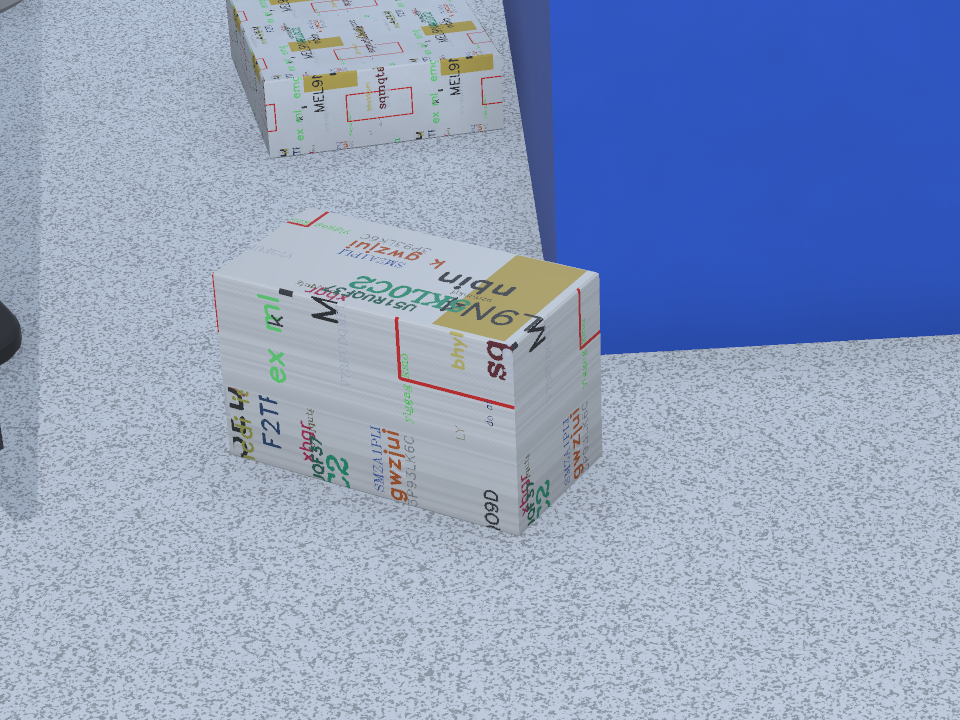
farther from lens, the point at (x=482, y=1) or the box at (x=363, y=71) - The point at (x=482, y=1).
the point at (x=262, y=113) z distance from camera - 1.18 metres.
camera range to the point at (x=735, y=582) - 0.85 metres.
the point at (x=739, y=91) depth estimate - 0.94 metres.
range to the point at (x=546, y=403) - 0.87 metres.
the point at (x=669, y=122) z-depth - 0.94 metres.
